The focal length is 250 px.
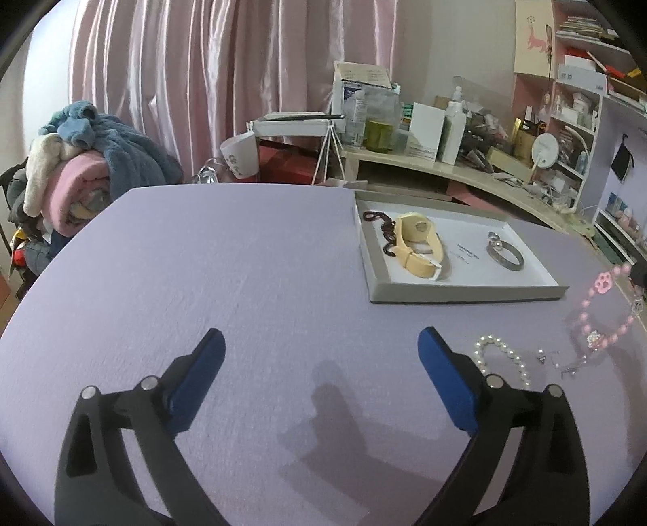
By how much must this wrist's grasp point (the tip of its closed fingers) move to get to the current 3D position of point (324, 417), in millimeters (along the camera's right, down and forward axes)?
(1, 63, 7)

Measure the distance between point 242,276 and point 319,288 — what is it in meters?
0.076

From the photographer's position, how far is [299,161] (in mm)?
734

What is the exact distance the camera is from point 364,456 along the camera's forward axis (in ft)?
0.383

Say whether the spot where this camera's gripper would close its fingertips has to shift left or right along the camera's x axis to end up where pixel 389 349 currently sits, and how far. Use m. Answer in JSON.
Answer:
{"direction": "right", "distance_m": 0.052}

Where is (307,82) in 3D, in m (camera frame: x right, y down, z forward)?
(-0.061, -0.719, 0.789)

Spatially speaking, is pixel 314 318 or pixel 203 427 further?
pixel 314 318

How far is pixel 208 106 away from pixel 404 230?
3.141 ft

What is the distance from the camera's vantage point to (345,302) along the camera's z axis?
0.216m

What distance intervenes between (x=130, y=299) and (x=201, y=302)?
84 millimetres

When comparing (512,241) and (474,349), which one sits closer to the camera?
(474,349)

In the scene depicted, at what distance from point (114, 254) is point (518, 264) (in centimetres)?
56.8

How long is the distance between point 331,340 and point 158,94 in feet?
3.910

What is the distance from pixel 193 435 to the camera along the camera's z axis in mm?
115

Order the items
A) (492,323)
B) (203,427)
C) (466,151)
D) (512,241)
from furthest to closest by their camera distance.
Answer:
(466,151) > (512,241) > (492,323) > (203,427)

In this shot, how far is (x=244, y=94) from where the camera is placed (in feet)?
2.583

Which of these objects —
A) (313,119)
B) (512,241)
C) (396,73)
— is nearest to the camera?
(512,241)

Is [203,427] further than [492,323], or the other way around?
[492,323]

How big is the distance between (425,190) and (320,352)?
0.735 metres

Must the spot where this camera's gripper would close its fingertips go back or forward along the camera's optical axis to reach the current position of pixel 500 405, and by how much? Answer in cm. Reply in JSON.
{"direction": "back", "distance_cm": 7.9}

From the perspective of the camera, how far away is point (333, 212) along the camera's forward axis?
34.5 cm

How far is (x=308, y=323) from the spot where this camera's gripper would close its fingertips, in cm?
6.7

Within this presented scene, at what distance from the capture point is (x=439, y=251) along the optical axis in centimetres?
24.9

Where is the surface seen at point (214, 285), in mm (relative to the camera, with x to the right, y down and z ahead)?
(-102, 20, 220)

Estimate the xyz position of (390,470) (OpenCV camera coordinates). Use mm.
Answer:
(42, 125, 108)

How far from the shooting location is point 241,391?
0.146 meters

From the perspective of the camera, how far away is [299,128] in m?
0.578
